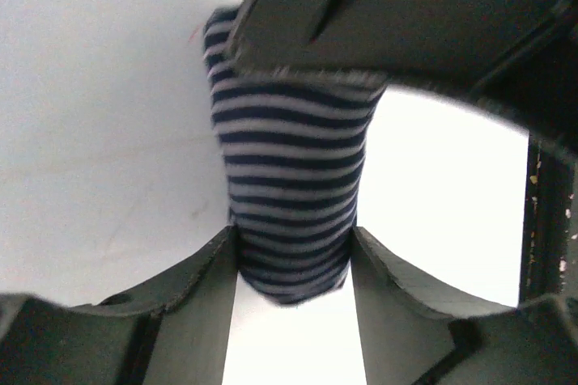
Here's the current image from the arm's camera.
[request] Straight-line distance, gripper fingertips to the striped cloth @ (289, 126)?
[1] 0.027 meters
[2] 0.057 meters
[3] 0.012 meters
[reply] [2]
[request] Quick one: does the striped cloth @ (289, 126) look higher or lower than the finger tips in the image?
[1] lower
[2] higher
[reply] [2]
